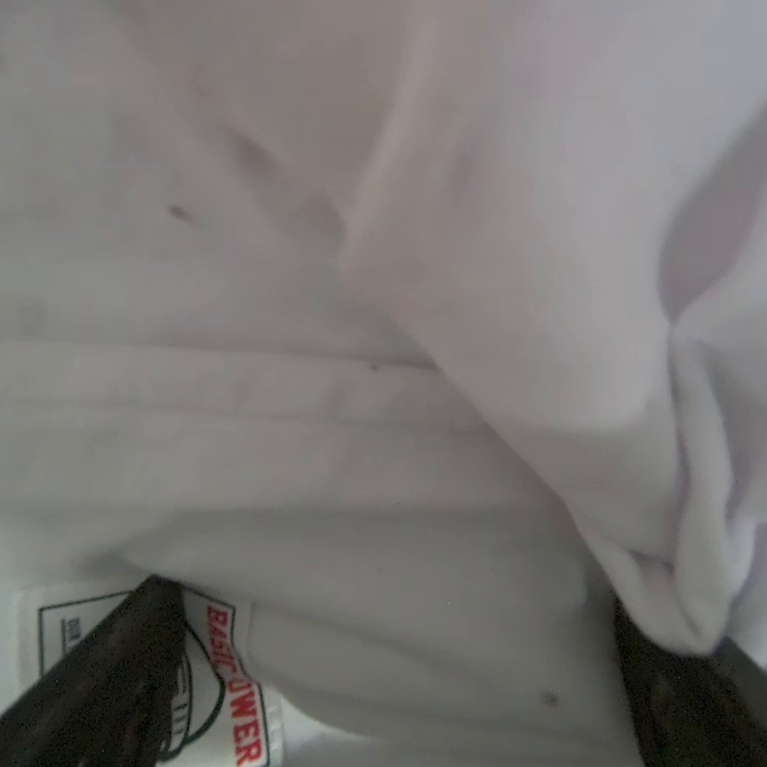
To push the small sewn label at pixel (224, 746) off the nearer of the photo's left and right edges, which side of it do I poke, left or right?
Right.
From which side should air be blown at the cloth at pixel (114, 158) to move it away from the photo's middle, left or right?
Right.
